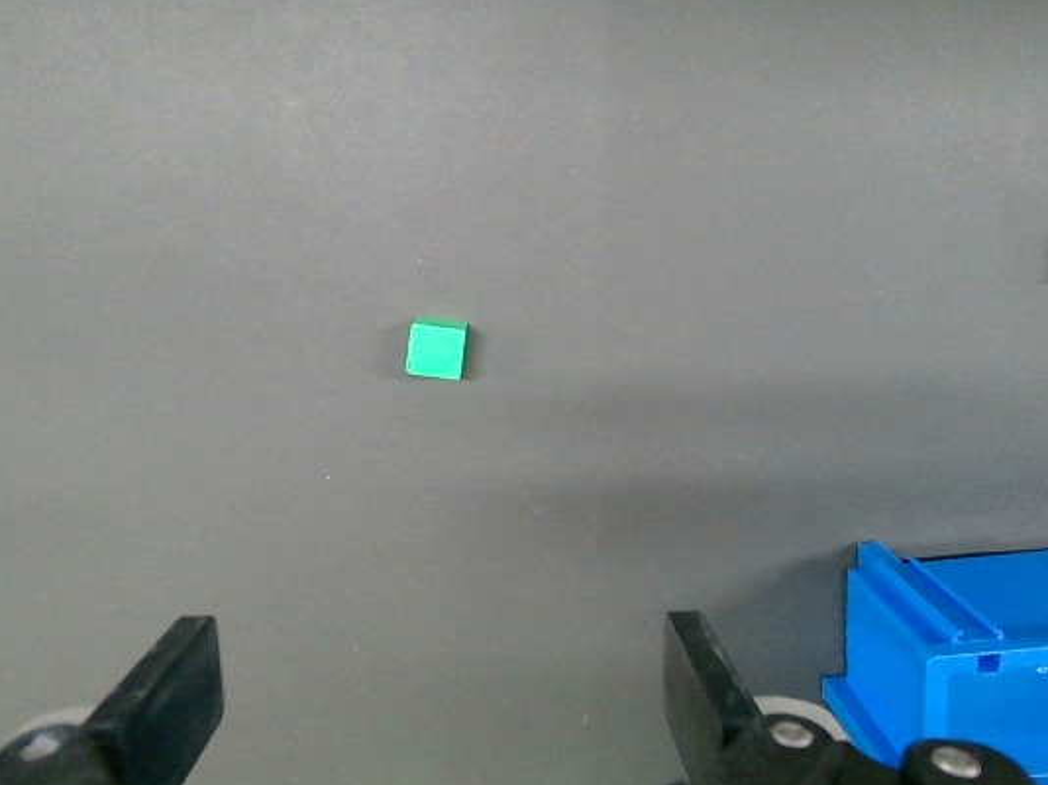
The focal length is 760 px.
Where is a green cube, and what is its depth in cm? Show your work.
Pixel: (436, 352)
Opposite edges: (406, 345), (466, 353)
Span in the image = √((466 − 406)² + (353 − 345)²) = 61 px
Physical span ≈ 4.2 cm
Distance = focal length × physical span / span in the image = 760 × 4.2 / 61 = 52.3 cm
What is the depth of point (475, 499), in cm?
57.6
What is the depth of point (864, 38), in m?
0.502
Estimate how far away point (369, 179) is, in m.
0.524
